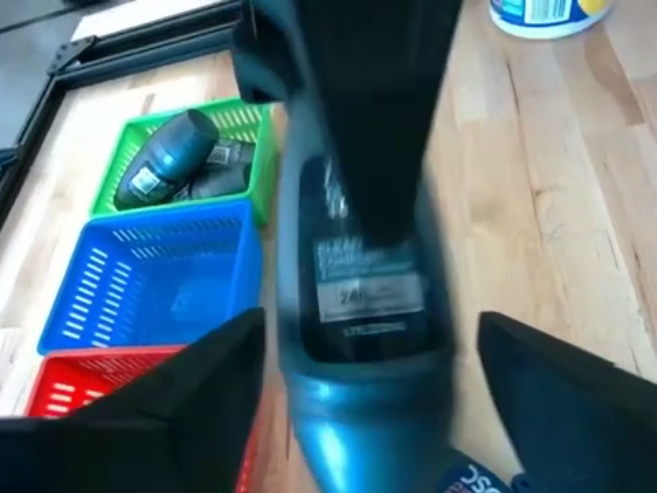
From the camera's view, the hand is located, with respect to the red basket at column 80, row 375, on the right.
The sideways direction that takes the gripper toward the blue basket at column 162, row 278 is left.
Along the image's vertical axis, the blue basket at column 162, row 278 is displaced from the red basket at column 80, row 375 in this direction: up.
